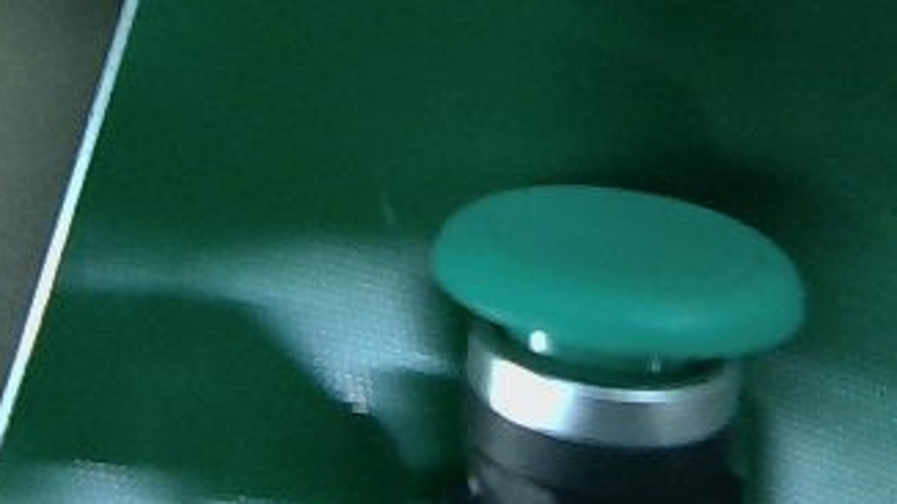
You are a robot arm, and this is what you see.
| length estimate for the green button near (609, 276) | 4 centimetres. |
